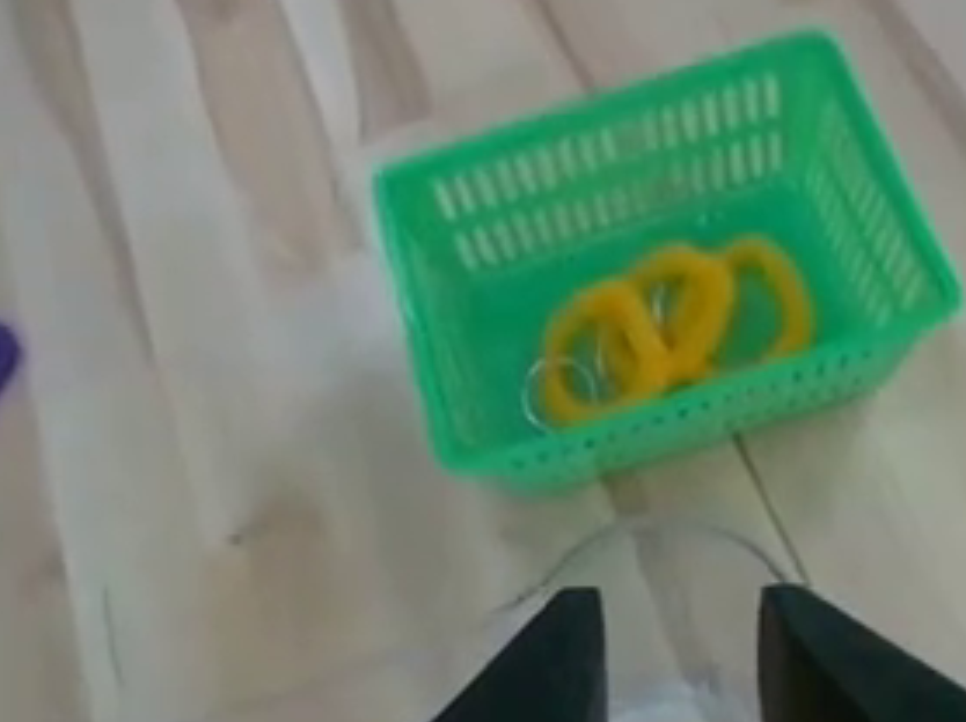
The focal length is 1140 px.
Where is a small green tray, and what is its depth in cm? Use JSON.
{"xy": [498, 203], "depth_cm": 37.6}
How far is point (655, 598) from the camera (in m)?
0.347
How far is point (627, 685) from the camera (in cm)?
33.8
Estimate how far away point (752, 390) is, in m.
0.322
